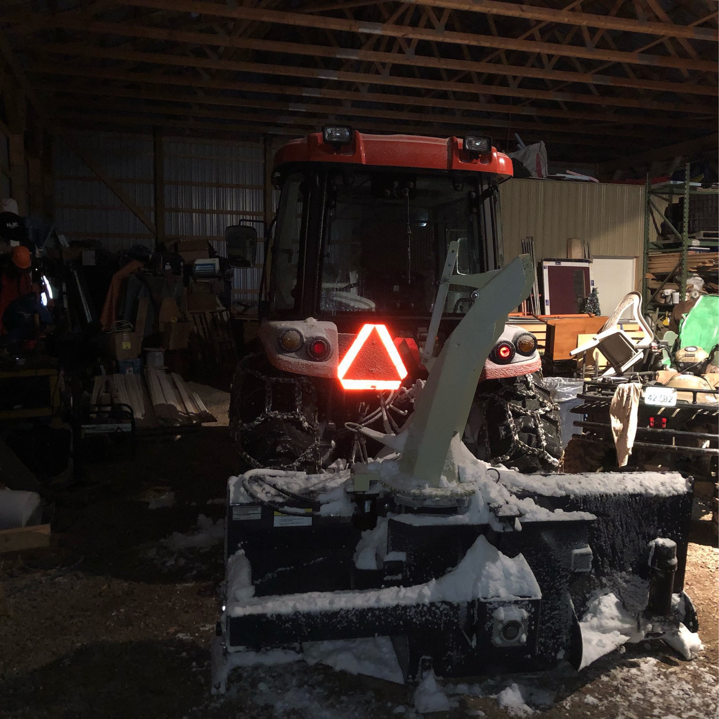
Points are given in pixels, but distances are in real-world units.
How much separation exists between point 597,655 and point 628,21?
8.67 m

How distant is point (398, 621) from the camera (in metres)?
2.11

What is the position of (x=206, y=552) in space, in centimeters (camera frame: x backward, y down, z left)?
(-376, 113, 90)

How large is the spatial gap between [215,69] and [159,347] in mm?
4764

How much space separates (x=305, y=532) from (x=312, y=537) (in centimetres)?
4

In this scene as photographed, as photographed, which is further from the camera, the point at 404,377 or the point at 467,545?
the point at 404,377

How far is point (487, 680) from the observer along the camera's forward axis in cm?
246

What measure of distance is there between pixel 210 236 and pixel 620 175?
1030 cm

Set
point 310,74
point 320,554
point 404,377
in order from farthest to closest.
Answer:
point 310,74, point 404,377, point 320,554

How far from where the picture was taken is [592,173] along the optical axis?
16.4 metres

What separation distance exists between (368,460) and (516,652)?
3.15 feet

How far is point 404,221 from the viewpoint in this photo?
3.66m

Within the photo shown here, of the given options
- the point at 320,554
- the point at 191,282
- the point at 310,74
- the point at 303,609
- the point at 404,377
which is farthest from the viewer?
the point at 191,282

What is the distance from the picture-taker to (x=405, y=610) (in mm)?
2113

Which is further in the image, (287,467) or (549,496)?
(287,467)

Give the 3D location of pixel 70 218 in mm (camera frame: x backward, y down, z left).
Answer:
(-13383, -2947, 6033)

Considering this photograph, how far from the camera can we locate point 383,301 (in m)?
3.61

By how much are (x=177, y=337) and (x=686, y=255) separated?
9.76 m

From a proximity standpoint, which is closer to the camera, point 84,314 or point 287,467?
point 287,467

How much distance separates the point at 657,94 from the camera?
12.3m

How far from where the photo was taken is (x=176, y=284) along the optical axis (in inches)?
455

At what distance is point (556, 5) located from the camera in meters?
9.59

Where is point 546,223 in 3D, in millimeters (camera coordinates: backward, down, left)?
(-12398, -2638, -3616)
